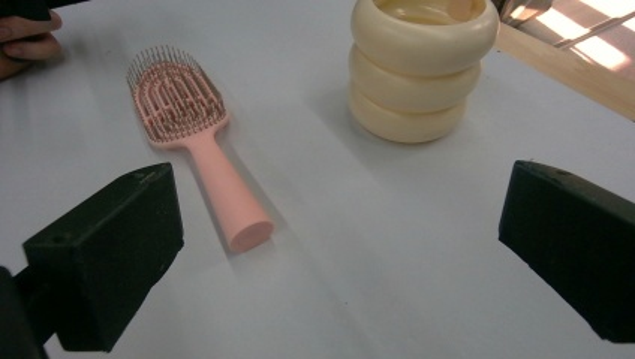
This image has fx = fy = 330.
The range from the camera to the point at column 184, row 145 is 25 cm.
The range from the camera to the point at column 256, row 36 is 39 cm.
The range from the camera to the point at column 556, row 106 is 31 cm.
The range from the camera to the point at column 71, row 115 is 30 cm.
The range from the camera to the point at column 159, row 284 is 20 cm.
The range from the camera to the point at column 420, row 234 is 22 cm.
